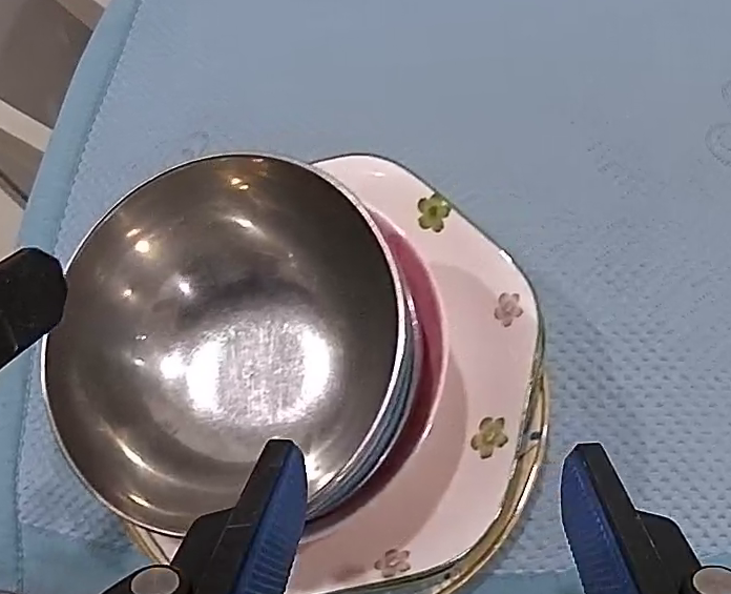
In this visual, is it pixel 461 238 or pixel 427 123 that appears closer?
pixel 461 238

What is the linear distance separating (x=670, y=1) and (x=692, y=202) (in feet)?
0.509

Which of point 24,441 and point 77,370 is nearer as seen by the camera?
point 77,370

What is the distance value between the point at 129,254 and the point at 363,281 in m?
0.079

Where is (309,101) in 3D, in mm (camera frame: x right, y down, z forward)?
(-34, -113, 367)

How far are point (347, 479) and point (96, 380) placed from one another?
0.088 metres

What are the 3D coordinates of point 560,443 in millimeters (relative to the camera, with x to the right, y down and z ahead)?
(83, 63, 267)

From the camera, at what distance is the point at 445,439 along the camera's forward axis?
0.242 meters

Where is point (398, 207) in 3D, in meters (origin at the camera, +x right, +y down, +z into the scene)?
(0.014, -0.038, 0.277)

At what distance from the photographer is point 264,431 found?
0.649 ft

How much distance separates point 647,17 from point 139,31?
0.348m

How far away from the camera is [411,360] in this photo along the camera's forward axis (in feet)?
0.574

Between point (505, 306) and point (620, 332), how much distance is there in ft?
0.228

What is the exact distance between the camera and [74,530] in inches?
11.26

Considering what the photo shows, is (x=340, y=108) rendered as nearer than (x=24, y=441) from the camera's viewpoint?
No

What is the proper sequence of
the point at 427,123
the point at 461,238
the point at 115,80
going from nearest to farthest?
the point at 461,238 → the point at 427,123 → the point at 115,80

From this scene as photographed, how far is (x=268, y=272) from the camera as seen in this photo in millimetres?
203

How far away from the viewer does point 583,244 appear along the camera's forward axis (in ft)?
0.990

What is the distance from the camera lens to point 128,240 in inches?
7.95

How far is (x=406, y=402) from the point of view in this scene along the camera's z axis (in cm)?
18.0

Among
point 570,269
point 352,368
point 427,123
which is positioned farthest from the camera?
point 427,123

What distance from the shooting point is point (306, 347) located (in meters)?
0.199

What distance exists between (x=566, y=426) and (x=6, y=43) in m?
1.193
